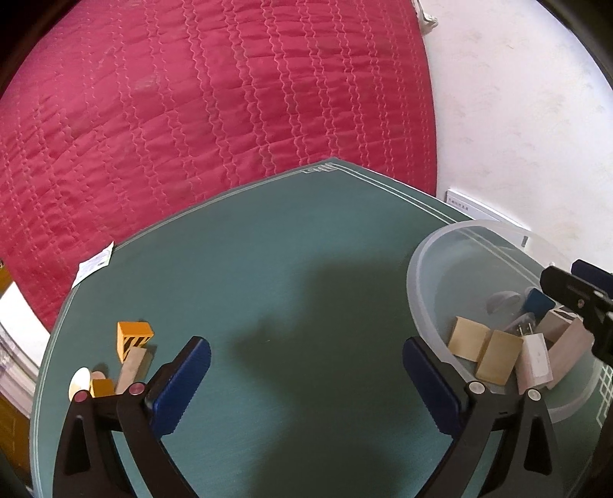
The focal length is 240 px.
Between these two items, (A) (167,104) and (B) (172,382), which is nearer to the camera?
(B) (172,382)

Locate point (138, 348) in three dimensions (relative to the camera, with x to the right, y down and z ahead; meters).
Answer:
(-0.176, 0.083, 0.188)

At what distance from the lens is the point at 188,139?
1.510 ft

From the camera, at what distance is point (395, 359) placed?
161mm

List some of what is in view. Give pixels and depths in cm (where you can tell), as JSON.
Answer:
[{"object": "small white paper tag", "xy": [94, 264]}, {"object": "white wall", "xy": [517, 115]}, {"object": "green table", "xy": [291, 245], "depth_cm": 30.3}, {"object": "red quilted bed cover", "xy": [215, 100], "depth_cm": 43.1}, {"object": "pale wooden block", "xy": [132, 370], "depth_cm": 16.8}]

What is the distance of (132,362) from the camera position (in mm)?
174

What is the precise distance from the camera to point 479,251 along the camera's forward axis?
0.220 m

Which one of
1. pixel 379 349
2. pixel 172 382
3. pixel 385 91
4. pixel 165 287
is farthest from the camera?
pixel 385 91

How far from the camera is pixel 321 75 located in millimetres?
486

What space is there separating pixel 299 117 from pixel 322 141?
9.8 centimetres

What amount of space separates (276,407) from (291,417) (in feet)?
0.046

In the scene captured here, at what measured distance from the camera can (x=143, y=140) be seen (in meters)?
0.407

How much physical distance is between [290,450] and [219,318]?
0.483 feet

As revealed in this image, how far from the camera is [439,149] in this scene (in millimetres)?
771

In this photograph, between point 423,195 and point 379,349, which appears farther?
point 423,195

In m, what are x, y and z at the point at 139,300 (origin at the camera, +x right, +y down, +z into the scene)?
(-0.242, 0.045, 0.274)

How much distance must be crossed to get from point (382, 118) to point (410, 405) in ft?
2.534

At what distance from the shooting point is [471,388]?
2.38 inches
